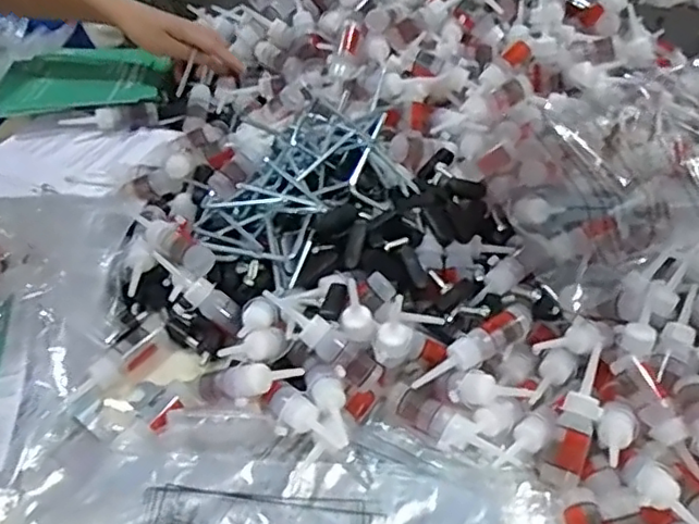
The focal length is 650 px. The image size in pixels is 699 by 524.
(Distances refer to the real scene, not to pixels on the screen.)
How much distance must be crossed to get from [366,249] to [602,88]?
35.6cm

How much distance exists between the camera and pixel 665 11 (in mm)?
819

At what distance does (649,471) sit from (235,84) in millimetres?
636

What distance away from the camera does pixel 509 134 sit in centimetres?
64.6

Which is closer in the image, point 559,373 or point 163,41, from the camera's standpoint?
point 559,373

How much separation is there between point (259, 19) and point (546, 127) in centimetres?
39.7

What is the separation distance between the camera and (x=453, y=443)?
1.592 ft

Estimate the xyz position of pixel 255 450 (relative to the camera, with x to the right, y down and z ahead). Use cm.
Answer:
(-7.3, 14.6, 49.8)

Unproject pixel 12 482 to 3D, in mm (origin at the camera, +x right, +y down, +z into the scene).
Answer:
(-247, 162, 474)

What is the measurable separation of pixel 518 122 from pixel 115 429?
1.596 feet

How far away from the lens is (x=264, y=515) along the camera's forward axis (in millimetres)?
469

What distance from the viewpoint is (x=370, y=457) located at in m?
0.492

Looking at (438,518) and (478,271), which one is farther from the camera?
(478,271)

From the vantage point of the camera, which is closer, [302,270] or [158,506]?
[158,506]

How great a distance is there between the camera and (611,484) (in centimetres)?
47.4

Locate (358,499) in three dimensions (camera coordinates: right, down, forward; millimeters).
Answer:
(7, 175, 475)

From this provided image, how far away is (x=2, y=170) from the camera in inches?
30.24

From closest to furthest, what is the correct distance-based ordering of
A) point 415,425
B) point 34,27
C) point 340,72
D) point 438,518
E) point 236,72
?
1. point 438,518
2. point 415,425
3. point 340,72
4. point 236,72
5. point 34,27

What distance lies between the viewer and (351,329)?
511mm

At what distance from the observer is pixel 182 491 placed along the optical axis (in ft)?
1.565

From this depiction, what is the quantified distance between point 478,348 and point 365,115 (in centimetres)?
30.1

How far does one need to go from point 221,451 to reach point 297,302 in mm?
136

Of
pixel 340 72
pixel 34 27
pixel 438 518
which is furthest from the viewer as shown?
pixel 34 27
